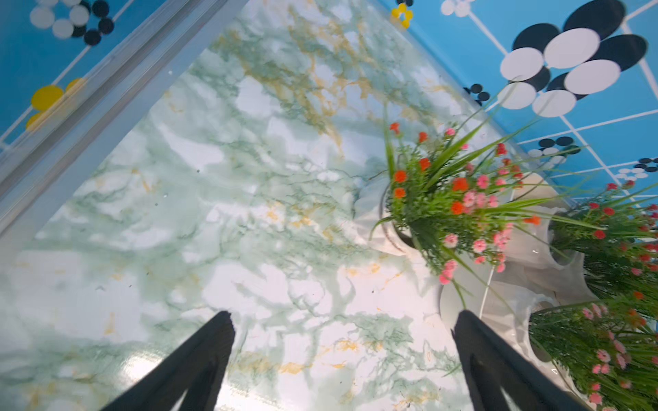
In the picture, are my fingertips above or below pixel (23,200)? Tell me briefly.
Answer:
The fingertips appear below pixel (23,200) in the picture.
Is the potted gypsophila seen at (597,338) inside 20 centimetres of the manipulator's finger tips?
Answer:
No
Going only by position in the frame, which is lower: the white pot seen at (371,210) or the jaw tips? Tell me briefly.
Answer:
In the frame, the jaw tips appear lower than the white pot seen at (371,210).
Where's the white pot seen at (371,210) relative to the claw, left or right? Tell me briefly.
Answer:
Right.
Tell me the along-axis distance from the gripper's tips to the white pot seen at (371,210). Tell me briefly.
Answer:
Close to 15.7 centimetres.
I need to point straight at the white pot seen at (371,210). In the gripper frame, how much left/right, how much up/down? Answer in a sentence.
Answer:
Move the gripper 3.6 centimetres right and 4.2 centimetres down.
